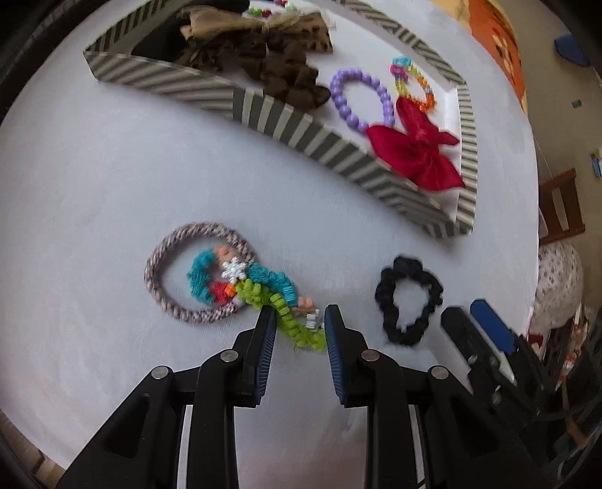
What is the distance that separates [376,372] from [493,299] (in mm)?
263

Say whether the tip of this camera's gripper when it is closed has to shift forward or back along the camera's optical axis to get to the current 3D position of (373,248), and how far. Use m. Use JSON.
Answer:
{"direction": "forward", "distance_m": 0.021}

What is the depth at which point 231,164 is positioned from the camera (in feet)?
0.410

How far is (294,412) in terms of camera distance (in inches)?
5.10

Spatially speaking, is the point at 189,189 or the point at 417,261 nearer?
the point at 189,189

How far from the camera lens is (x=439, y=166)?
0.144m

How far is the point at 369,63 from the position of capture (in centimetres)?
16.6

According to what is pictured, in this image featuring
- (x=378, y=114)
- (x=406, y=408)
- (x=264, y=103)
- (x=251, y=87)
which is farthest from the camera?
(x=378, y=114)

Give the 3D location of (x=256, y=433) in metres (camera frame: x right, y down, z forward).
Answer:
(-0.031, 0.125, 0.120)

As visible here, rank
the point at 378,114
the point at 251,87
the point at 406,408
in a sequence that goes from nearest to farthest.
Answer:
the point at 406,408 → the point at 251,87 → the point at 378,114

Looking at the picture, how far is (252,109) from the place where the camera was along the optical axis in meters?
0.107

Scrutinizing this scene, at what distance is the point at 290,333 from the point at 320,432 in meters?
0.093

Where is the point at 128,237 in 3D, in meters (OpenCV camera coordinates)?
(-0.098, -0.008, 0.104)

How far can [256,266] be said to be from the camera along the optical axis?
121mm

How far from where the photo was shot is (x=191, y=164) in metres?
0.117

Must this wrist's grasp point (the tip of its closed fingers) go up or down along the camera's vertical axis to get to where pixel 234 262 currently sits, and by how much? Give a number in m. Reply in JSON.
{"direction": "up", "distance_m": 0.030}

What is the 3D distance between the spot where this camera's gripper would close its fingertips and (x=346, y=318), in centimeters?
3.3

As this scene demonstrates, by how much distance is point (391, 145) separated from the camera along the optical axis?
0.138m

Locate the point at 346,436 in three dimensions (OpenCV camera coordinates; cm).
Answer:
(3.7, 15.0, 14.1)

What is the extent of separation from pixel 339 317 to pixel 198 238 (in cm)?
8.4

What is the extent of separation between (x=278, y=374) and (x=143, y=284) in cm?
9.6

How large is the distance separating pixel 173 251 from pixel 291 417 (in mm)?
130

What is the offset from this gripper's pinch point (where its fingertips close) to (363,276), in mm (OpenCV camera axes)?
(41, -19, 18)

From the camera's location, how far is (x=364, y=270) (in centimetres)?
14.9

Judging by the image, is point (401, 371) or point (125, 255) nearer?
point (401, 371)

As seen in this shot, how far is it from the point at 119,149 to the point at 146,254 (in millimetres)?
73

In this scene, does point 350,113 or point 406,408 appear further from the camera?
point 350,113
